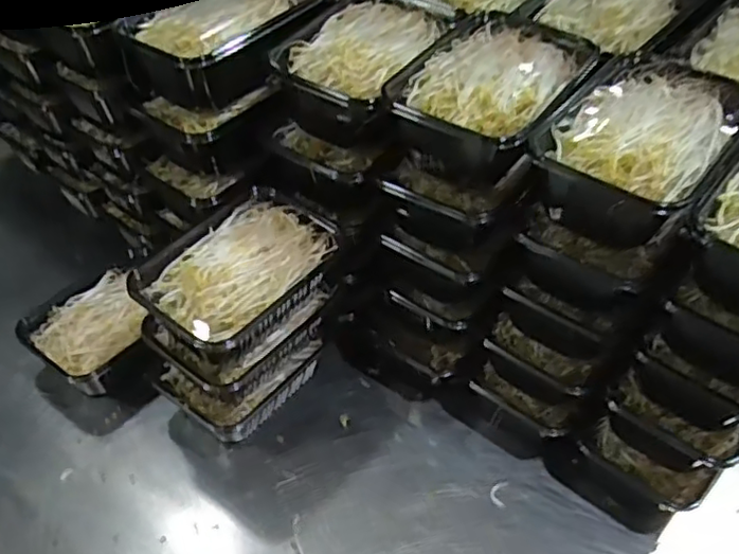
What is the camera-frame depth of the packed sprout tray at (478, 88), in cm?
58.3
